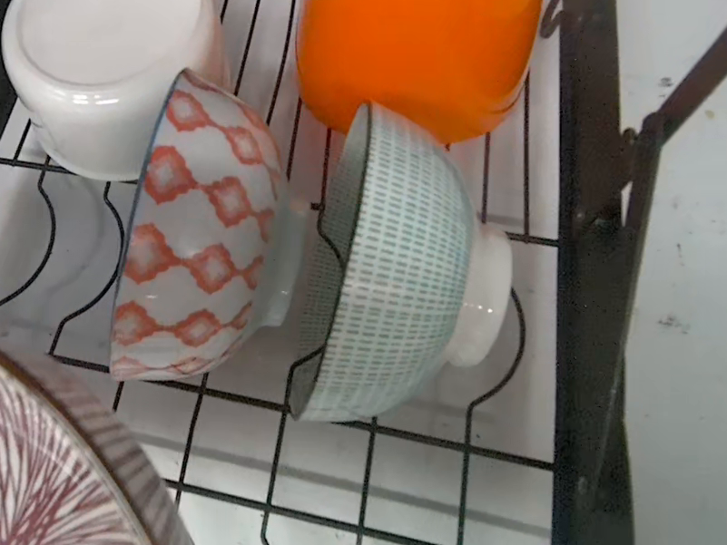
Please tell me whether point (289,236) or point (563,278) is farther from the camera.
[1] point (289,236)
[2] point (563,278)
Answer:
2
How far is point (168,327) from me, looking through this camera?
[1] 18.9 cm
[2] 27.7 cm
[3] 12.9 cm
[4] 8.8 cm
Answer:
1
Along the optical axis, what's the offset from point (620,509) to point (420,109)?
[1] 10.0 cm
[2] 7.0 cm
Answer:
2
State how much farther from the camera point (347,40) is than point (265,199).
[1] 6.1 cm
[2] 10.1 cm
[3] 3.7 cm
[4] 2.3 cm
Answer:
1
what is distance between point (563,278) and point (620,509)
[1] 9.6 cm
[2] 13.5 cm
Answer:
1
